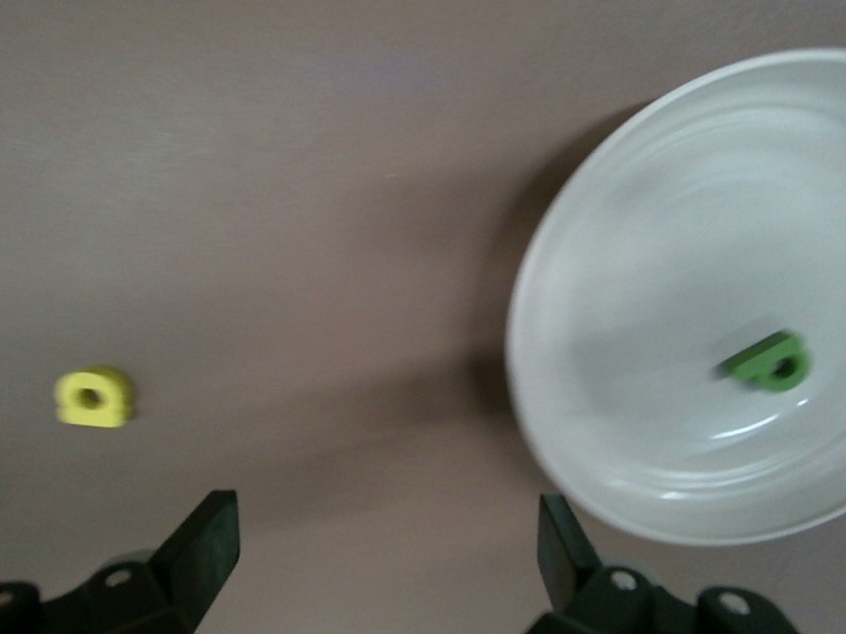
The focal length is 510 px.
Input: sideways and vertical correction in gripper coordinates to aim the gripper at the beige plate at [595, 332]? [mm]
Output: 82 mm right, 48 mm up
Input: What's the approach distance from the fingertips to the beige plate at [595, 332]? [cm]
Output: 5.5 cm
